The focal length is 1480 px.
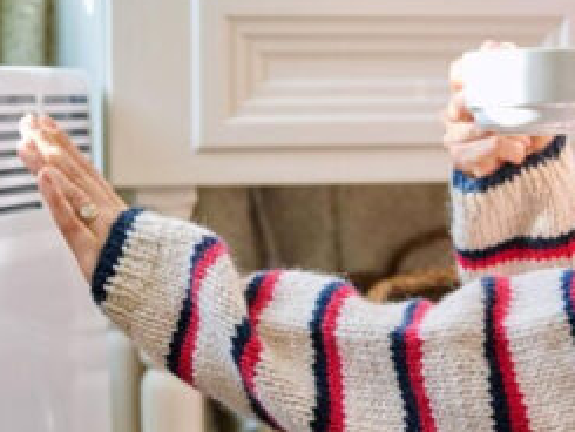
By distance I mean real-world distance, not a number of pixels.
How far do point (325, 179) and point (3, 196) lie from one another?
1.76ft

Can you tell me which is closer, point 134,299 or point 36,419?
point 134,299

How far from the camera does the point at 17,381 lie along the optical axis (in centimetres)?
94

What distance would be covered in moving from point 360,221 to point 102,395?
826 millimetres

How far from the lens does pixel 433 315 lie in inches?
26.7

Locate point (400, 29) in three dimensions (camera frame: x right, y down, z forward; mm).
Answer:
(108, -179, 1413)

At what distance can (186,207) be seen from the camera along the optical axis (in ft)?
4.68

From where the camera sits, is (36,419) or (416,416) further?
(36,419)

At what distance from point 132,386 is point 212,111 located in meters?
0.37

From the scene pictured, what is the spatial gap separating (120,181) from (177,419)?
252 mm

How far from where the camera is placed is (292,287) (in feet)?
2.32

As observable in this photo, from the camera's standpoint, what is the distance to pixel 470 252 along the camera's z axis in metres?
0.99

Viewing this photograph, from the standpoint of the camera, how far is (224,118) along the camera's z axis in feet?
4.58

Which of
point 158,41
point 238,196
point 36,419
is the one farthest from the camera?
point 238,196

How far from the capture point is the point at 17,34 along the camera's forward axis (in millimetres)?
1755

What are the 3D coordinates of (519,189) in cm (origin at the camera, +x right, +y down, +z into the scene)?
(15, -2, 97)

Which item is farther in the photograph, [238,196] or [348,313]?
[238,196]

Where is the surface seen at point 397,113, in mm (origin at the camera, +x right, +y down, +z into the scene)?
(106, -98, 1419)

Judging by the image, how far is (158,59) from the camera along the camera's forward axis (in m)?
1.39

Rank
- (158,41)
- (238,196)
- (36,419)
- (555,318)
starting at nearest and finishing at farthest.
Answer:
(555,318) < (36,419) < (158,41) < (238,196)

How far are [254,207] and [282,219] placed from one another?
0.04 metres

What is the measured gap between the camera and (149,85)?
1.39 m

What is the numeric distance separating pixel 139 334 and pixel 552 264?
353 mm
